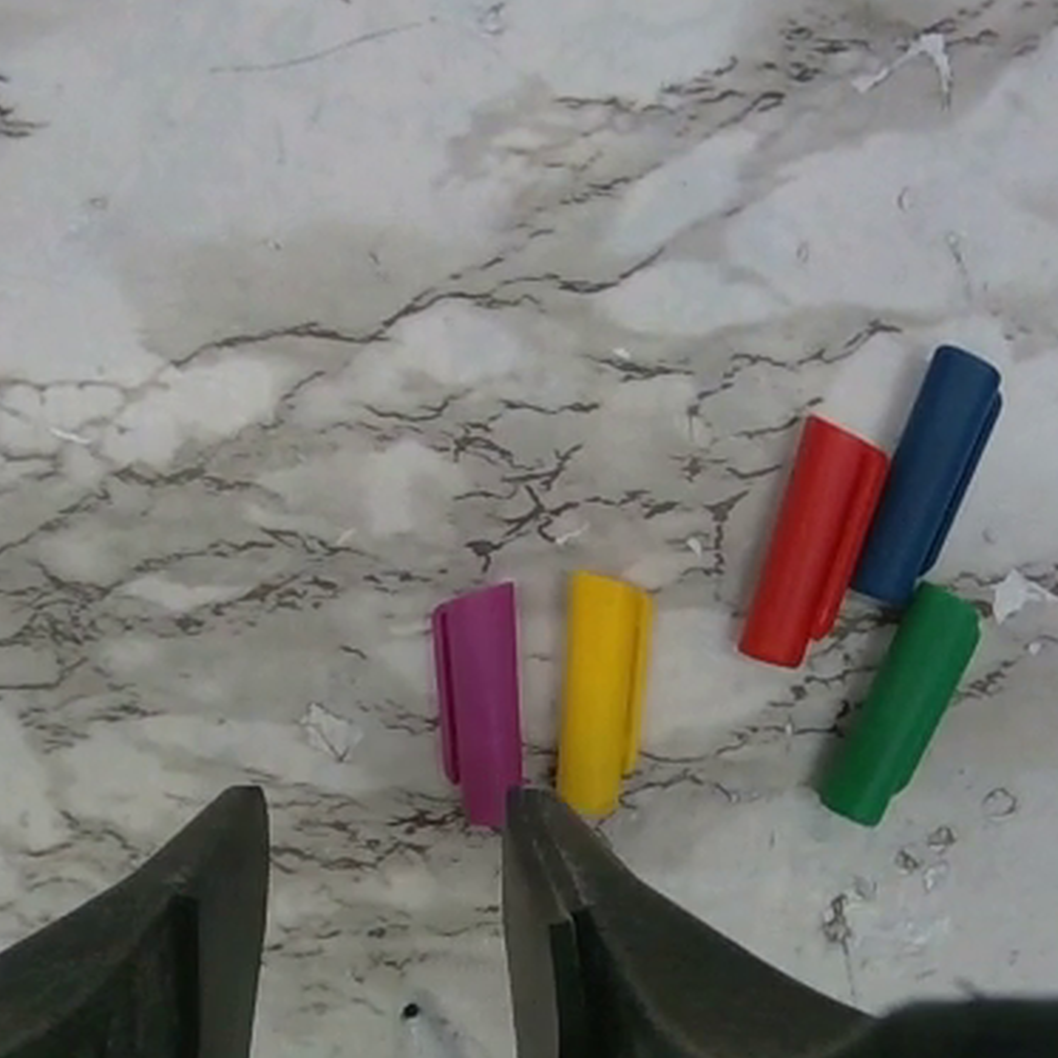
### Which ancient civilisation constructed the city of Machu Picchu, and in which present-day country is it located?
Machu Picchu was constructed by the Inca civilisation in what is now Peru.

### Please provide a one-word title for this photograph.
Caps

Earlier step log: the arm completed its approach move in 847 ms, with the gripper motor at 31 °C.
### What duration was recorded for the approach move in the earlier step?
The approach move was recorded as taking 847 ms.

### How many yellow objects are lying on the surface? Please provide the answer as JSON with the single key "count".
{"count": 1}

### How far back from the lens is the purple cap near [477, 696], in centimeters? Roughly is fine. Say it as you would aloud.
Nineteen centimetres.

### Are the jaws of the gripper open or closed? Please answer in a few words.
The jaws are open.

